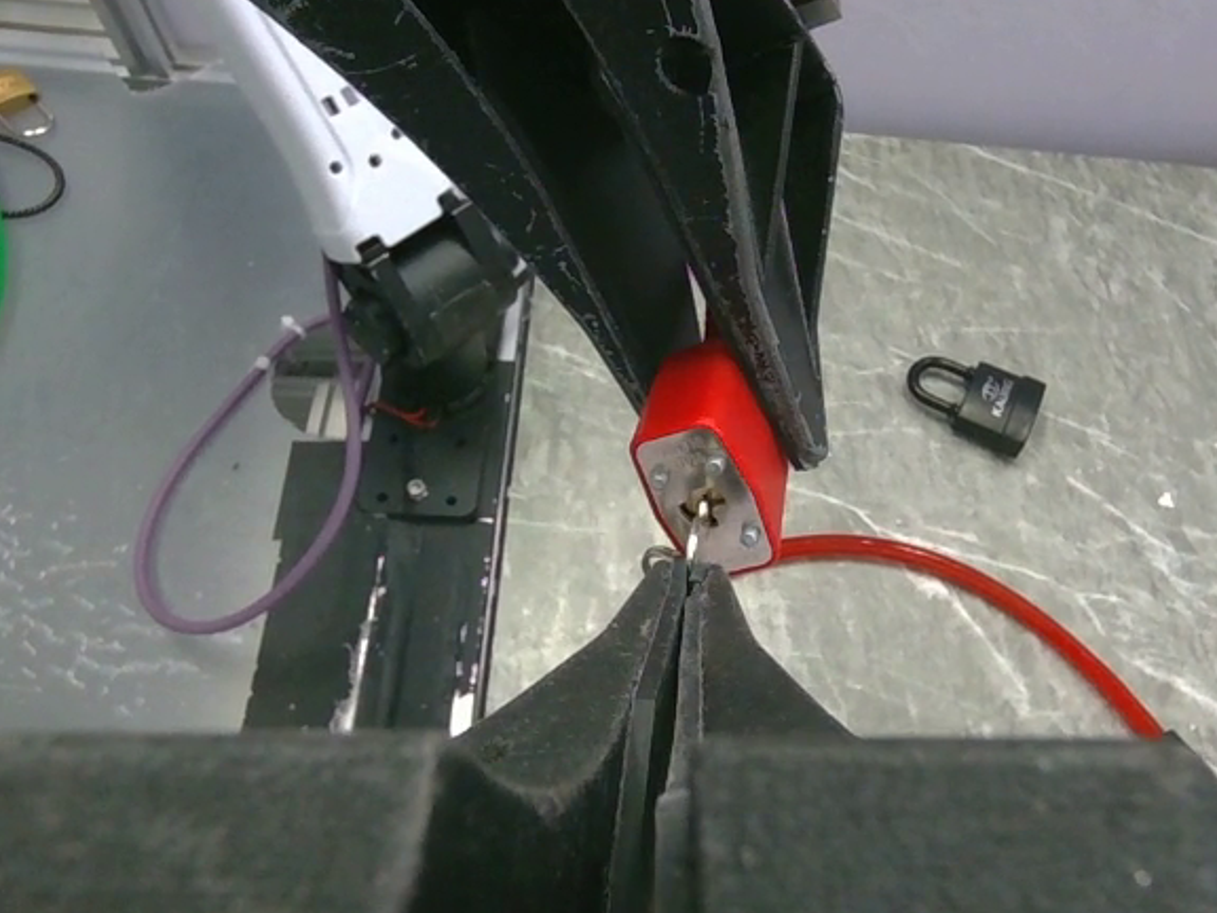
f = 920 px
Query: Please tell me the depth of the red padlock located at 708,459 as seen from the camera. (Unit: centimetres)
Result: Approximately 15.4 centimetres.
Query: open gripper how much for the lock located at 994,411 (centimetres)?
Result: The lock located at 994,411: about 5.2 centimetres.
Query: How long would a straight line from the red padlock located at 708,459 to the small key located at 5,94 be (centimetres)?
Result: Roughly 75.4 centimetres.
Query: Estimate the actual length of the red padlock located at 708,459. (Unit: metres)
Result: Looks like 0.040 metres.
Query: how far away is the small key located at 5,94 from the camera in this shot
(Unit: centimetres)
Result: Looks like 64.4 centimetres.
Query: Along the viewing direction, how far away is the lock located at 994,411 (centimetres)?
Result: Roughly 60.4 centimetres from the viewpoint.
